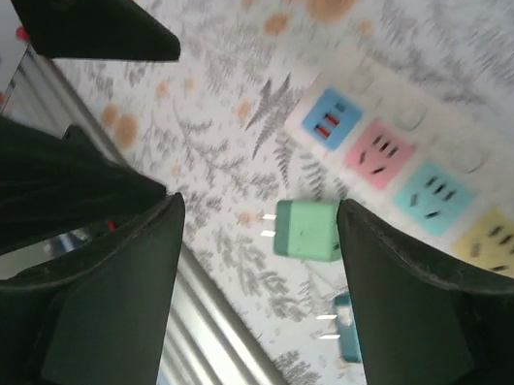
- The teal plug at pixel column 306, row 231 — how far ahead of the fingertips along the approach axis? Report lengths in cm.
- Still 5.1 cm.
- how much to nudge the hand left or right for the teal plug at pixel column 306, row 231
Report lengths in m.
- About 0.031 m to the right.
